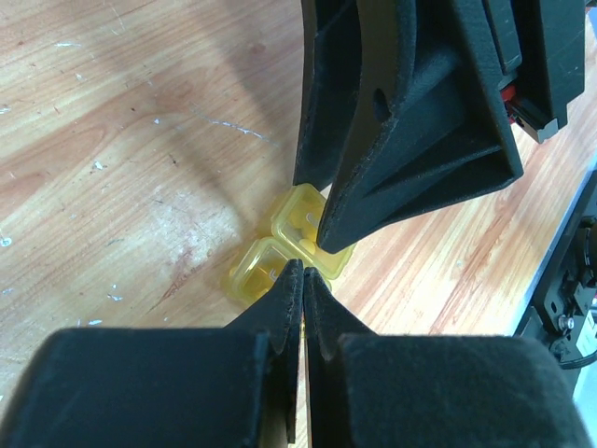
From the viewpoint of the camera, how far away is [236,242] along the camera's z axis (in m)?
0.166

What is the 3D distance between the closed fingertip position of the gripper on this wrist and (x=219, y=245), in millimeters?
40

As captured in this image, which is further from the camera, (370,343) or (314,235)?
(314,235)

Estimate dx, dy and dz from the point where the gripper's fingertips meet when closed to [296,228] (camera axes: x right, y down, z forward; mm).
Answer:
(-3, -18, 7)

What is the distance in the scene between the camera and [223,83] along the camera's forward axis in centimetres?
16.7

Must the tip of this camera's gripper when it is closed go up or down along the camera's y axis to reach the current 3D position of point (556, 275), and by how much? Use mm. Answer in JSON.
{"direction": "down", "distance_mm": 23}

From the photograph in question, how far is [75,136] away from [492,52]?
138mm

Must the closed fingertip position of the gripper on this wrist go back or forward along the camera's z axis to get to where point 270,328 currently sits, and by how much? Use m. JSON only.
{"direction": "back", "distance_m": 0.067}

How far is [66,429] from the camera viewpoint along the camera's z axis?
0.096ft

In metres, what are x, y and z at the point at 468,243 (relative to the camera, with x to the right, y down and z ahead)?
(0.118, 0.011, 0.260)

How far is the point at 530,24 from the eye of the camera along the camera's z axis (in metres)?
0.084

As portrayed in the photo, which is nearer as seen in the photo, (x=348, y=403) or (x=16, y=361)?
(x=348, y=403)

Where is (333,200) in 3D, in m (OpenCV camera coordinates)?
(0.011, -0.010, 0.133)

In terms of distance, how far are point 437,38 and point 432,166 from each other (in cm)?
4.6

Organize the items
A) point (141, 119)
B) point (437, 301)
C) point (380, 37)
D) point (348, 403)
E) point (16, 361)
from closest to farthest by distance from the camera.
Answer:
point (348, 403)
point (380, 37)
point (16, 361)
point (141, 119)
point (437, 301)

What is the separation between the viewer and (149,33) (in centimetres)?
15.0

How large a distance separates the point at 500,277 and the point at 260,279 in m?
0.215

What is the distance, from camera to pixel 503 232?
28.5 centimetres

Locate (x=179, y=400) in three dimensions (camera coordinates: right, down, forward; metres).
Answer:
(-0.011, 0.015, 0.031)

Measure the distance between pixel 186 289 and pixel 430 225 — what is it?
0.160 m

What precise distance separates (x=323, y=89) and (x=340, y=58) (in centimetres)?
1.2

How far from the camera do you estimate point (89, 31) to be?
13.8 cm

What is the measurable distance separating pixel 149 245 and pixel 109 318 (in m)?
0.031

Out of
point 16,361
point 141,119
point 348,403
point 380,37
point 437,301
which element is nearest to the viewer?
point 348,403

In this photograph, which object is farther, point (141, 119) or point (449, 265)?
point (449, 265)

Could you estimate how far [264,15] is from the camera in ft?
0.592

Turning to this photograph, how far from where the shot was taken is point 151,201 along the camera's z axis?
0.483 feet
